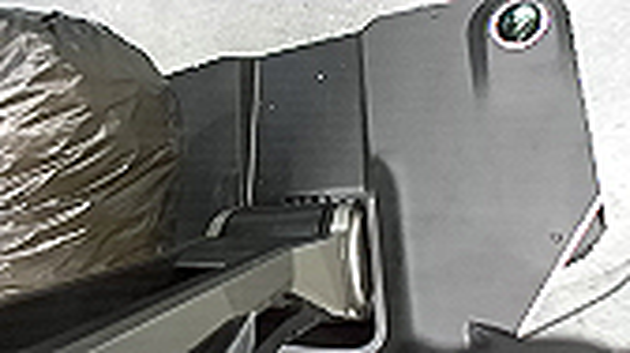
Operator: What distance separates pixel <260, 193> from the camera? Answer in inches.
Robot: Maybe 20.5 in.
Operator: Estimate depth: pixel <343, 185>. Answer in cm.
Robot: Approximately 46.2 cm.
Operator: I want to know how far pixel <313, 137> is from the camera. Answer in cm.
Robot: Depth: 49.5 cm.
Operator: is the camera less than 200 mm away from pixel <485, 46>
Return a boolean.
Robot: False
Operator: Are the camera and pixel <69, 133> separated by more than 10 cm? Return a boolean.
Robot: True
